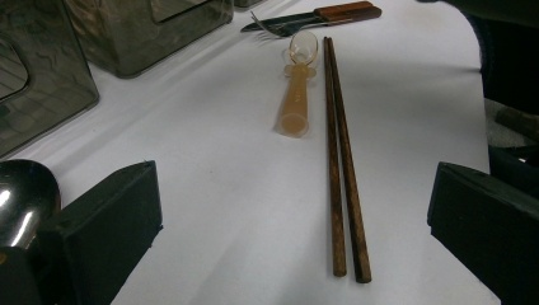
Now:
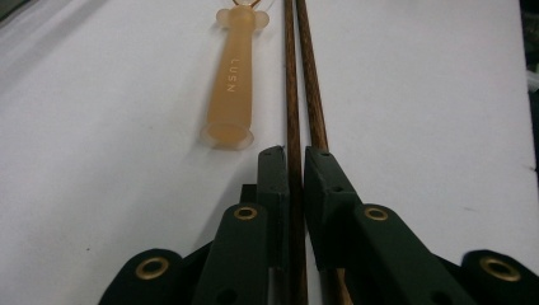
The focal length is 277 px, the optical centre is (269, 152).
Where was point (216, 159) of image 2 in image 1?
[284, 139]
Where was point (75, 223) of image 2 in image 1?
[206, 158]
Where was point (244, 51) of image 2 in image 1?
[303, 86]
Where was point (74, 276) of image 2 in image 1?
[206, 182]
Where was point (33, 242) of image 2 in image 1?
[184, 163]
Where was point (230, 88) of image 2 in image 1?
[297, 100]
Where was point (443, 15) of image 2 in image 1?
[428, 84]
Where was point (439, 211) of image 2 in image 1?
[423, 184]
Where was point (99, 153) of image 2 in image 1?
[218, 128]
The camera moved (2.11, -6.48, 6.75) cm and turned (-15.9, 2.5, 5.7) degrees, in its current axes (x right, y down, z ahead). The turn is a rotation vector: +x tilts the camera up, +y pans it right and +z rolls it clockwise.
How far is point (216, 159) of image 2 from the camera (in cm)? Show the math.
Match in image 1: (284, 139)
Lens distortion: small
Corrected for the turn = (284, 139) rotated by (15.9, -2.5, -5.7) degrees = (267, 58)
Parallax in y = 58 - 159 = -101 px
Pixels from centre = 58 - 152 = -94 px
Depth = (focal length * move down - pixels from centre * move ahead) / parallax = (277 * (-6.48) - (-94) * 6.75) / (-101) = (-1794.96 - (-634.5)) / (-101) = -1160.46 / (-101) = 11.5 cm
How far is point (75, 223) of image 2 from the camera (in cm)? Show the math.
Match in image 1: (206, 158)
Lens distortion: small
Corrected for the turn = (206, 158) rotated by (15.9, -2.5, -5.7) degrees = (188, 87)
Parallax in y = 87 - 223 = -136 px
Pixels from centre = 87 - 152 = -65 px
Depth = (focal length * move down - pixels from centre * move ahead) / parallax = (277 * (-6.48) - (-65) * 6.75) / (-136) = (-1794.96 - (-438.75)) / (-136) = -1356.21 / (-136) = 10.0 cm
